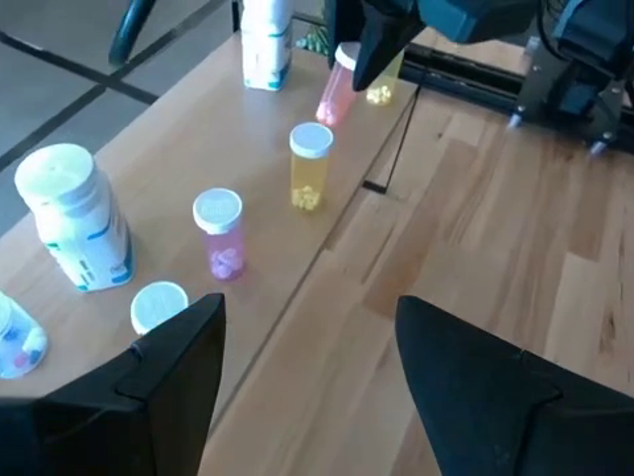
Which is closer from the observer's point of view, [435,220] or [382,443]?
[382,443]

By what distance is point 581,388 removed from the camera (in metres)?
0.066

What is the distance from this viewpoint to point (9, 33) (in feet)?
7.153

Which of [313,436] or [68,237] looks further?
[313,436]

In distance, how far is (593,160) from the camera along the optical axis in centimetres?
58.2

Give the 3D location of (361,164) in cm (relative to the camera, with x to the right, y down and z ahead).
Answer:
(3.4, -5.7, 34.0)

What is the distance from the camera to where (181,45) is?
2224 mm

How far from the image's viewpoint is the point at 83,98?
6.241 feet

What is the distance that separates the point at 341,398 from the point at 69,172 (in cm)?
28.6

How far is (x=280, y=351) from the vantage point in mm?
399

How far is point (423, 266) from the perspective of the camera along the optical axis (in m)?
0.466

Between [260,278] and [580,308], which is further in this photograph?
[580,308]

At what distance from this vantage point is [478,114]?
0.622m

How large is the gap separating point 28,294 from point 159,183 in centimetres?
11.6

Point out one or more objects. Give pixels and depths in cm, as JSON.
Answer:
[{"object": "pink bottle", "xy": [334, 91], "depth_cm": 35.8}]

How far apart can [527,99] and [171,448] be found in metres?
0.660

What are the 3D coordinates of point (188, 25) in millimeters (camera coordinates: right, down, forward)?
(-725, -1190, 2345)

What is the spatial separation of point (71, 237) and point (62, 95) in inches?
82.84
